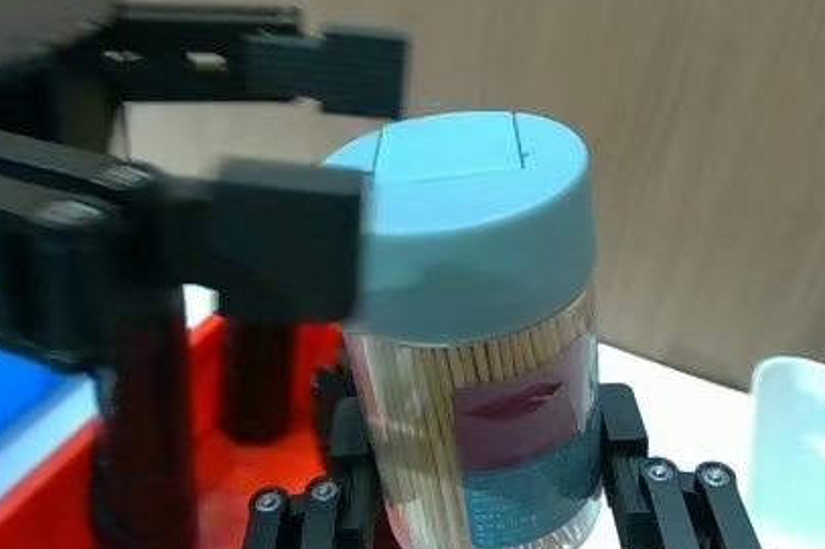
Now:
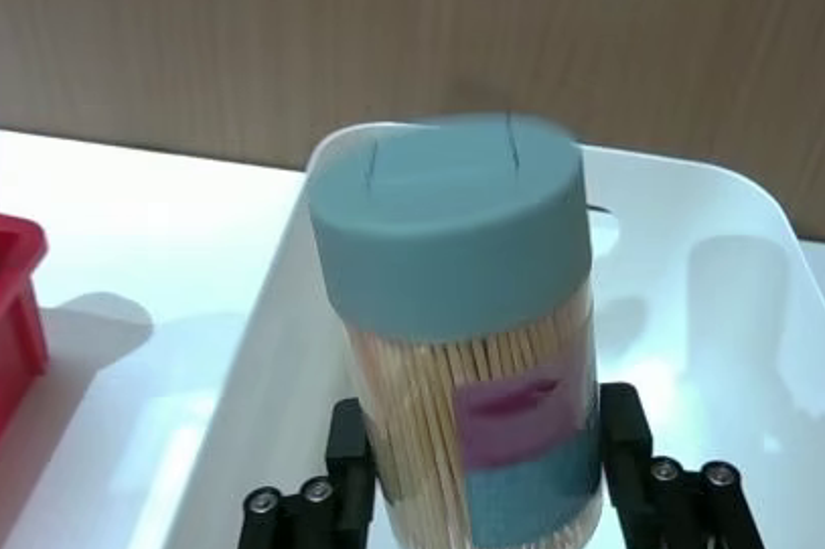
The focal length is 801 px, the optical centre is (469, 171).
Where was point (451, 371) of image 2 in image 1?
moved
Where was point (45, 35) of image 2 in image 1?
hidden
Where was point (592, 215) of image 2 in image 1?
out of view
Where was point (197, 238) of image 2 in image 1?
hidden
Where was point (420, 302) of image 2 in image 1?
moved
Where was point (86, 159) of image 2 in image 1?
hidden
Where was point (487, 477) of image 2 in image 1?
moved
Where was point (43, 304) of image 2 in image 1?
hidden
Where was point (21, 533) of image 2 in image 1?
out of view
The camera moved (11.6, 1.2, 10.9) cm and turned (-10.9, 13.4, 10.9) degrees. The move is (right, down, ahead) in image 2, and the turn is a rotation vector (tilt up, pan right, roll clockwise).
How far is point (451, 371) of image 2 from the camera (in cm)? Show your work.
Same point in image 1: it moved, so can't triangulate
Estimated depth: about 12.0 cm
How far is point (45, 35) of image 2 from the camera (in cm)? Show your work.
Same point in image 1: hidden, so can't triangulate
Estimated depth: about 46.2 cm
